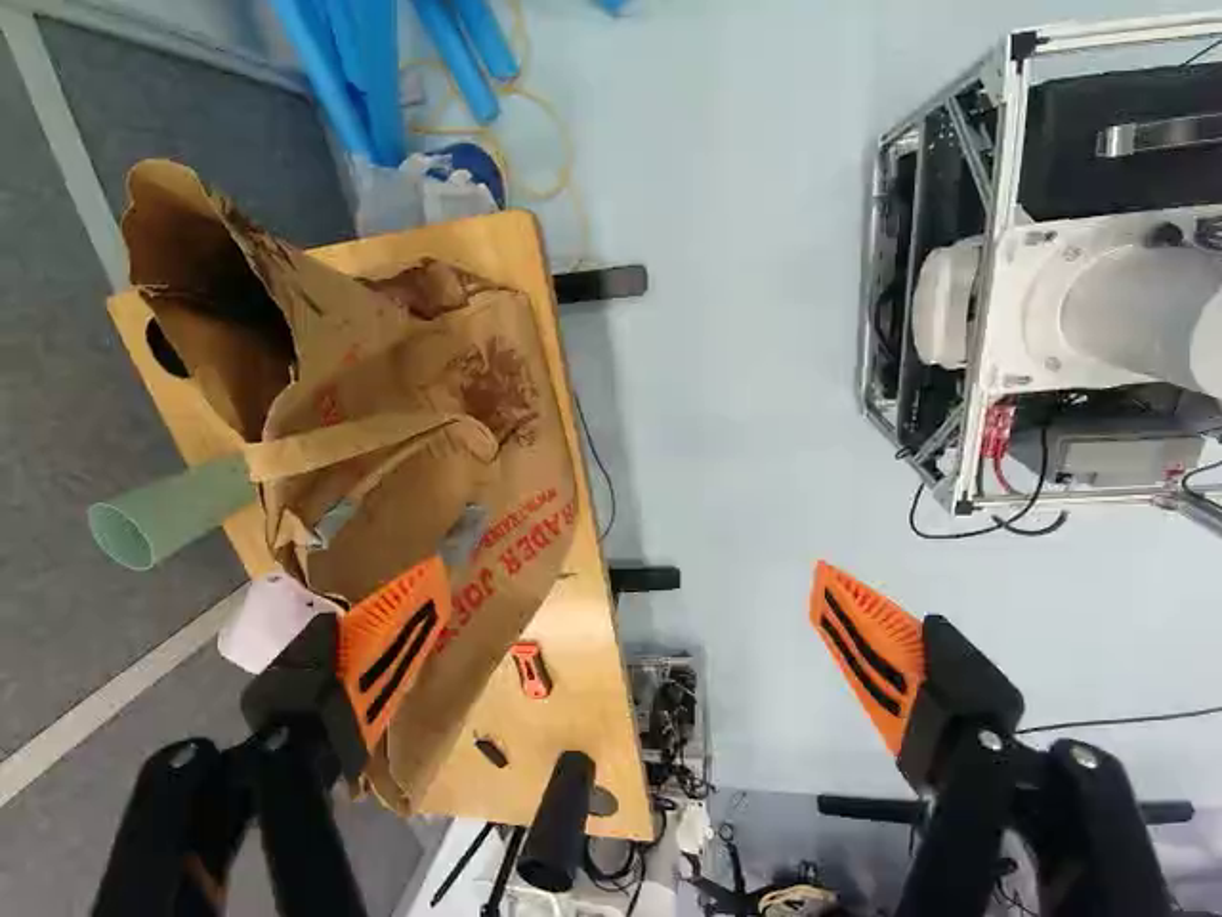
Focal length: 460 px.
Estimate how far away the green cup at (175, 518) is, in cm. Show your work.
Actual span ≈ 7.9 cm
Edges: (161, 480), (185, 542)
Apparent span = √((185 − 161)² + (542 − 480)²) = 66 px
Depth = focal length × actual span ÷ apparent span = 460 × 7.9 ÷ 66 = 55.1 cm
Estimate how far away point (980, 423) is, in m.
0.561
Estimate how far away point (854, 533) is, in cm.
128.5
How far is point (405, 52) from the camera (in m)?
0.989
